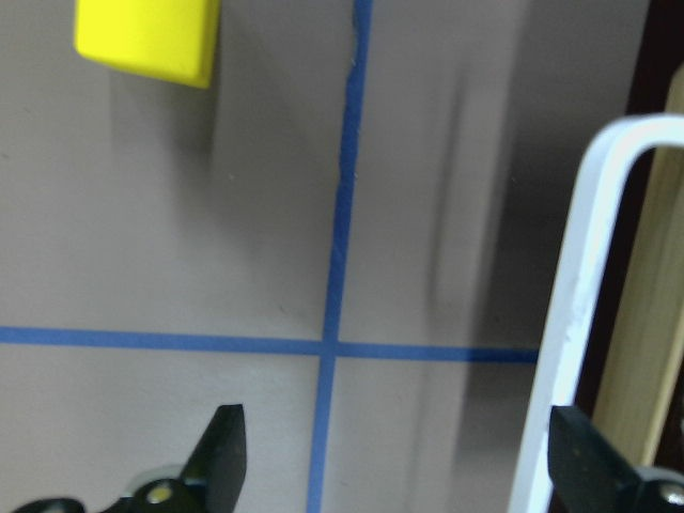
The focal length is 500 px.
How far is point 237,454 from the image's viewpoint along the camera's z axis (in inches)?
5.00

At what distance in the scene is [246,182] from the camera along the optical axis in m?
0.276

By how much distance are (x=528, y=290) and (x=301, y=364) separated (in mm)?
153

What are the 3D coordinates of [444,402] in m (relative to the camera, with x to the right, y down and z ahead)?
(0.062, 0.099, 0.335)

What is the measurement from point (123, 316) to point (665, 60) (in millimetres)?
353

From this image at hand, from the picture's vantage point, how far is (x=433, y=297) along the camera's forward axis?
0.314 meters

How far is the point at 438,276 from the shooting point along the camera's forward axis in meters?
0.311

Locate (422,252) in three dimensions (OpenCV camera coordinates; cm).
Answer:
(4.4, -0.1, 30.5)

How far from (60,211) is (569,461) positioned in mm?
263

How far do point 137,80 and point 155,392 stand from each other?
0.582 ft

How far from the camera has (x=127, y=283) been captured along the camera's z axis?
28.1cm

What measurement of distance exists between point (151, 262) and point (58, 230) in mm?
50

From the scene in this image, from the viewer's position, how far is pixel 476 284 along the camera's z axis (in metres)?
0.317

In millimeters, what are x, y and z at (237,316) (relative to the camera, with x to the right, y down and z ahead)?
(-67, 36, 296)

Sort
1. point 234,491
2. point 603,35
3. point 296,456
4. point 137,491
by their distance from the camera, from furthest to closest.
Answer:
point 296,456 → point 603,35 → point 234,491 → point 137,491

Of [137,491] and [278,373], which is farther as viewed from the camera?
[278,373]

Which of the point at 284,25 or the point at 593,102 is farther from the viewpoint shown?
the point at 593,102

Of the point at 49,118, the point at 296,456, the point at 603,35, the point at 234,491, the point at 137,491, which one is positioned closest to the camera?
the point at 137,491

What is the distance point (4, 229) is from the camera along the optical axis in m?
0.263

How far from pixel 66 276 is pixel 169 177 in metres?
0.079

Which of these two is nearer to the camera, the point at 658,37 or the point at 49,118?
the point at 49,118

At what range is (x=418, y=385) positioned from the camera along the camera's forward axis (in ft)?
1.076

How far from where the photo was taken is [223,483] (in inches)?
4.47
